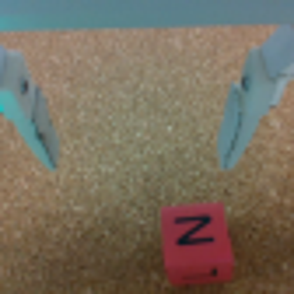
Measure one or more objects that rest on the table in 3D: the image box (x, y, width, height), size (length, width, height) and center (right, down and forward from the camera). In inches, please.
- red letter cube: [161, 203, 73, 81], [1.4, 1.4, 1.4], [1.1, 2.2, 8.3] in

